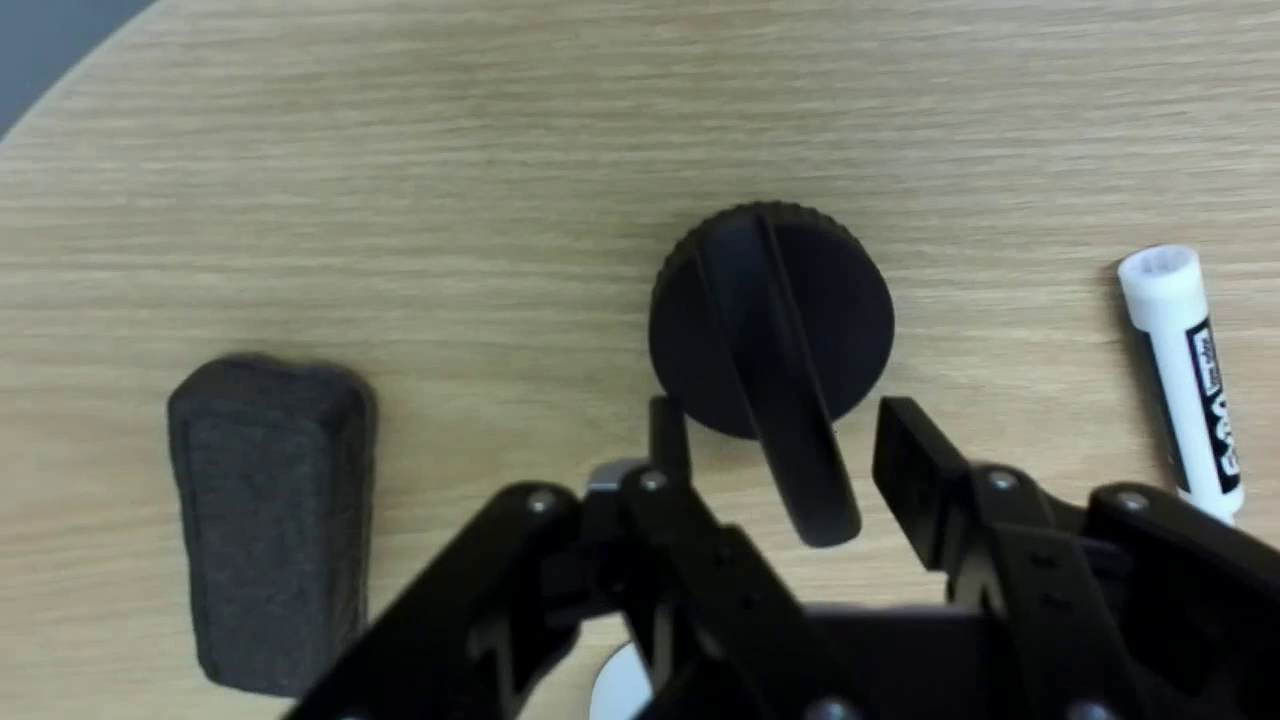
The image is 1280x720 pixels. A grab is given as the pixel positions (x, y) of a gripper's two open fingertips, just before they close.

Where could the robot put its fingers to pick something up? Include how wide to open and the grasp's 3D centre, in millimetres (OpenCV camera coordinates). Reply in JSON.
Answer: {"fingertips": [[1112, 407], [1244, 356]], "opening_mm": 39, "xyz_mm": [163, 6, 225]}

